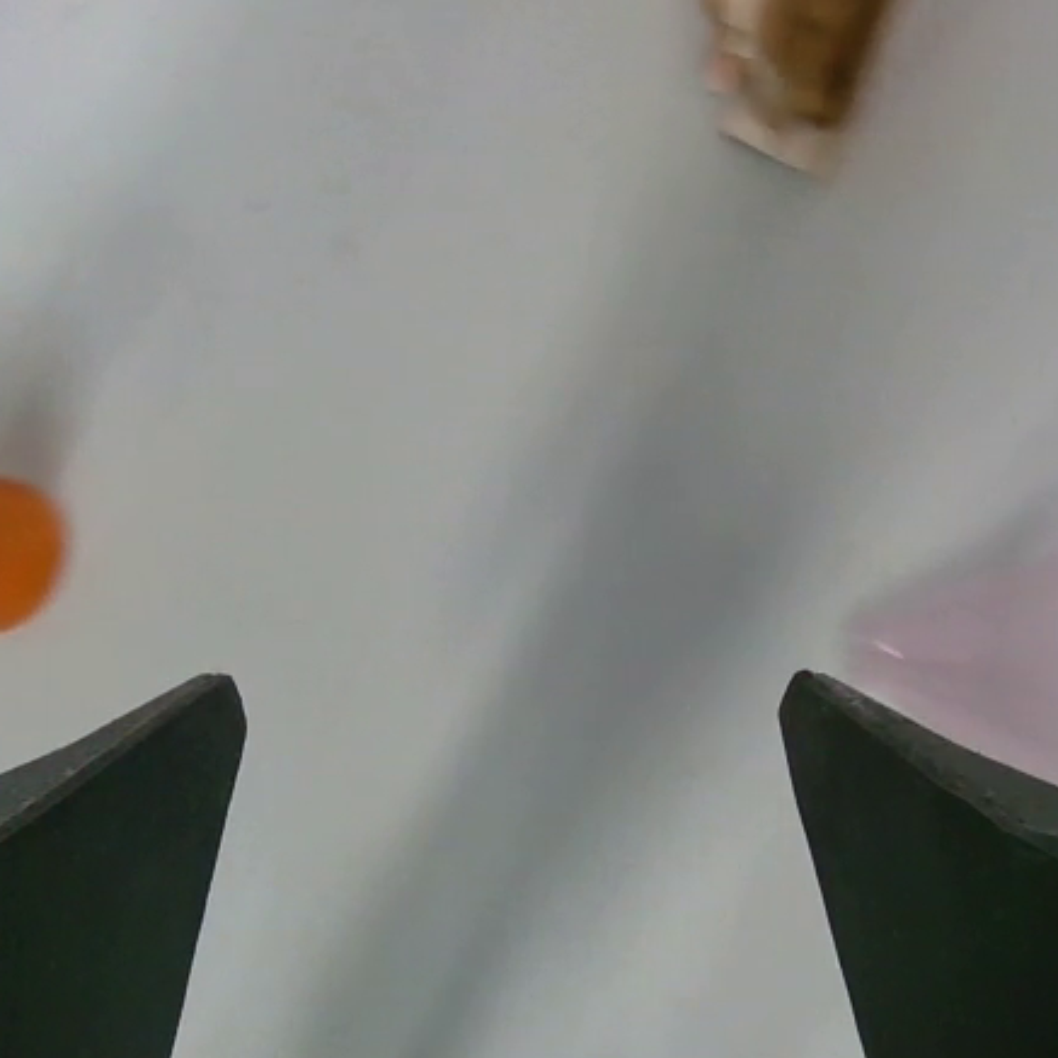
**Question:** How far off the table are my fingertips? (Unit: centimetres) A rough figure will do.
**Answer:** 30 centimetres

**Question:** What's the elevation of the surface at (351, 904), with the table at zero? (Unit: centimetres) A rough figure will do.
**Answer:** 0 centimetres

